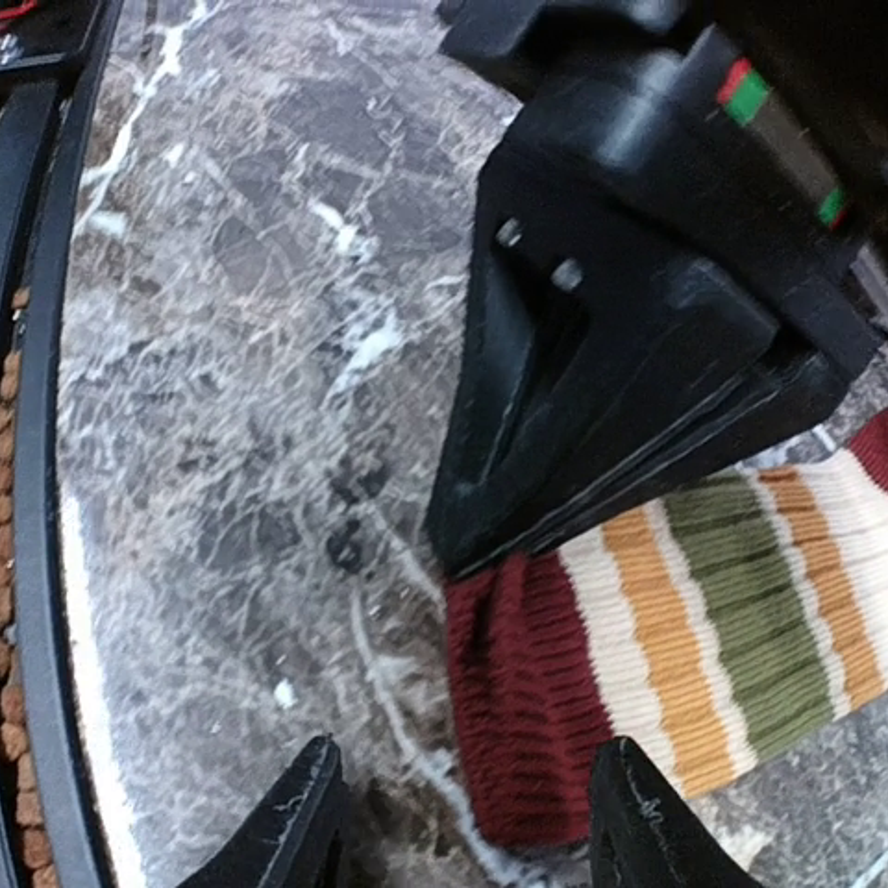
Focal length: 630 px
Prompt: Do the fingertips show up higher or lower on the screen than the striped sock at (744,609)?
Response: lower

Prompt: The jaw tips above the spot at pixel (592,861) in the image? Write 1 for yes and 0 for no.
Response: 1

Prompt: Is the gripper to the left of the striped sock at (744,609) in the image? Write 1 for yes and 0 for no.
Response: 1

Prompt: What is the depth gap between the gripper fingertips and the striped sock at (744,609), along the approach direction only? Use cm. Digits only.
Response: 5.0

